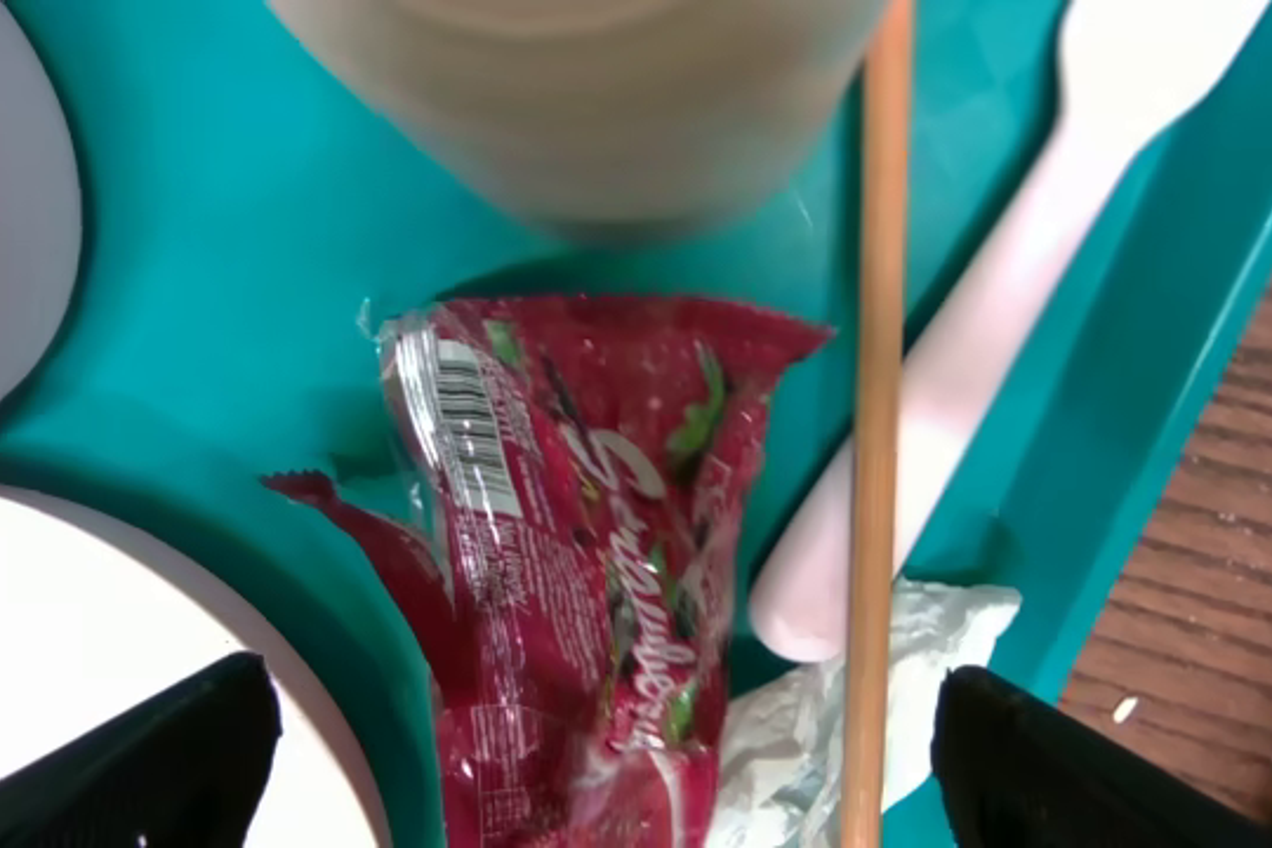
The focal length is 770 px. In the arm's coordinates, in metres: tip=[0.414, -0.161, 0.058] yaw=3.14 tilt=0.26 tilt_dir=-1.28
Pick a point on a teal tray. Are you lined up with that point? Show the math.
Teal tray: at (161, 403)
Going straight down, the gripper lands at: (604, 672)
Error right in the image ≈ -0.094 m
Error up in the image ≈ 0.025 m
Image right, in the arm's axes = (cos(yaw), sin(yaw)) = (cos(3.14), sin(3.14)) = (-1.000, 0.002)
Image up, in the arm's axes = (-sin(yaw), cos(yaw)) = (-0.002, -1.000)
Move = error right * image right + error up * image up = -0.094 * (-1.000, 0.002) + 0.025 * (-0.002, -1.000) = (0.094, -0.025) m
Target = tip + move = (0.414, -0.161) + (0.094, -0.025) = (0.508, -0.186) m
Distance to move = sqrt(0.094^2 + (-0.025)^2) = 0.097 m
Lined up (within 0.02 m)? 0.097 >= 0.02, so no
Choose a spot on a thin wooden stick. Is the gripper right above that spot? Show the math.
Thin wooden stick: at (879, 403)
Going straight down, the gripper lands at: (604, 672)
Error right in the image ≈ 0.042 m
Error up in the image ≈ 0.031 m
Image right, in the arm's axes = (cos(yaw), sin(yaw)) = (cos(3.14), sin(3.14)) = (-1.000, 0.002)
Image up, in the arm's axes = (-sin(yaw), cos(yaw)) = (-0.002, -1.000)
Move = error right * image right + error up * image up = 0.042 * (-1.000, 0.002) + 0.031 * (-0.002, -1.000) = (-0.042, -0.031) m
Target = tip + move = (0.414, -0.161) + (-0.042, -0.031) = (0.372, -0.192) m
Distance to move = sqrt((-0.042)^2 + (-0.031)^2) = 0.052 m
Lined up (within 0.02 m)? 0.052 >= 0.02, so no
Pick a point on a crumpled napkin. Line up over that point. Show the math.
Crumpled napkin: at (903, 672)
Going straight down, the gripper lands at: (604, 672)
Error right in the image ≈ 0.052 m
Error up in the image ≈ -0.020 m
Image right, in the arm's axes = (cos(yaw), sin(yaw)) = (cos(3.14), sin(3.14)) = (-1.000, 0.002)
Image up, in the arm's axes = (-sin(yaw), cos(yaw)) = (-0.002, -1.000)
Move = error right * image right + error up * image up = 0.052 * (-1.000, 0.002) + (-0.020) * (-0.002, -1.000) = (-0.052, 0.020) m
Target = tip + move = (0.414, -0.161) + (-0.052, 0.020) = (0.362, -0.141) m
Distance to move = sqrt((-0.052)^2 + 0.020^2) = 0.056 m
Lined up to begin with (within 0.02 m)? 0.056 >= 0.02, so no
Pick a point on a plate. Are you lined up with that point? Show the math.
Plate: at (43, 684)
Going straight down, the gripper lands at: (604, 672)
Error right in the image ≈ -0.130 m
Error up in the image ≈ -0.040 m
Image right, in the arm's axes = (cos(yaw), sin(yaw)) = (cos(3.14), sin(3.14)) = (-1.000, 0.002)
Image up, in the arm's axes = (-sin(yaw), cos(yaw)) = (-0.002, -1.000)
Move = error right * image right + error up * image up = -0.130 * (-1.000, 0.002) + (-0.040) * (-0.002, -1.000) = (0.130, 0.040) m
Target = tip + move = (0.414, -0.161) + (0.130, 0.040) = (0.544, -0.121) m
Distance to move = sqrt(0.130^2 + 0.040^2) = 0.136 m
Lined up (within 0.02 m)? 0.136 >= 0.02, so no
